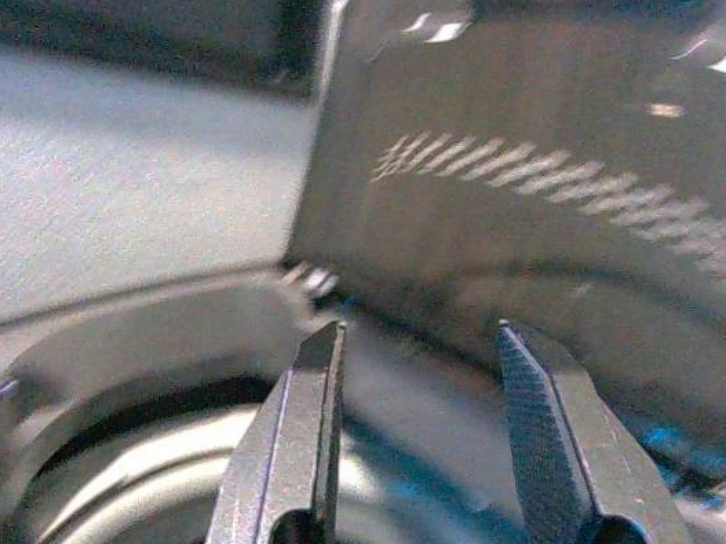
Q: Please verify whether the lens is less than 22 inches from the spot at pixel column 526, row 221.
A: yes
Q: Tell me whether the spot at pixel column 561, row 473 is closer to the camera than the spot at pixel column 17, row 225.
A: yes
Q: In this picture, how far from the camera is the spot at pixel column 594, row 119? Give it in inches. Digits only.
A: 12.6
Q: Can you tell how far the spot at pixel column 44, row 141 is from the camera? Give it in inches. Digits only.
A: 21.0
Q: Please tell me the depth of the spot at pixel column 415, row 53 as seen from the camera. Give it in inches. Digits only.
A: 16.1
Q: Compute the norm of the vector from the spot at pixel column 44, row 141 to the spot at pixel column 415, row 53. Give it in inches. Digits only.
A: 14.5
